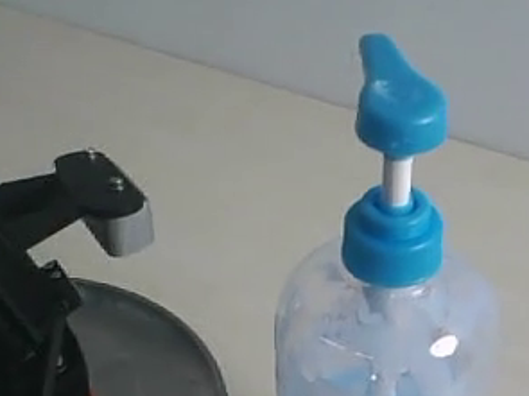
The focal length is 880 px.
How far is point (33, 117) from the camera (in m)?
0.724
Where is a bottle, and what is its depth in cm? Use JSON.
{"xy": [386, 319], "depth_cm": 31.0}
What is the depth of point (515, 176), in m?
0.701
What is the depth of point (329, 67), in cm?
74.1
